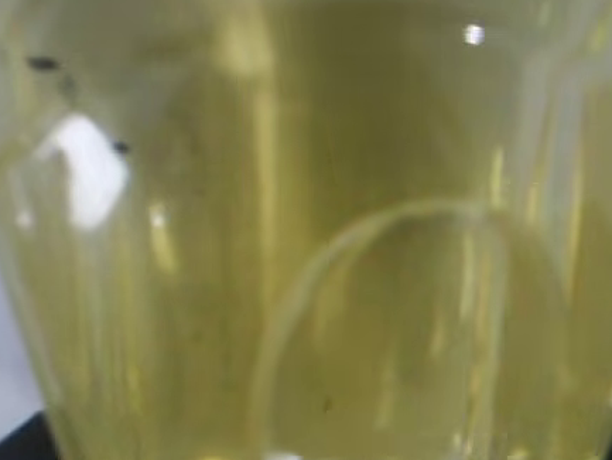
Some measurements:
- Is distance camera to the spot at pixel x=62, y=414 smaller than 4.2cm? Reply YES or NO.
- NO
